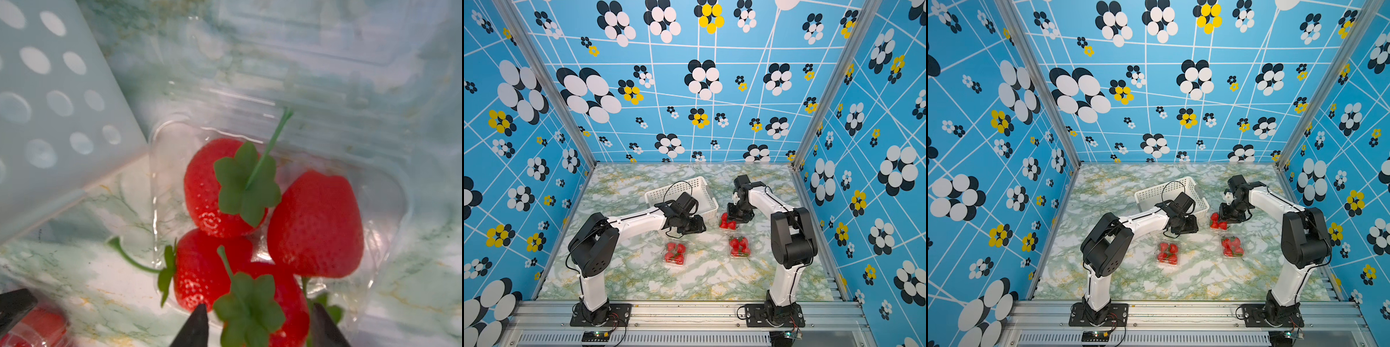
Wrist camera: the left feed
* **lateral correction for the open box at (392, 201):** right
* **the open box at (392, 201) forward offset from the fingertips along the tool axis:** 33 mm
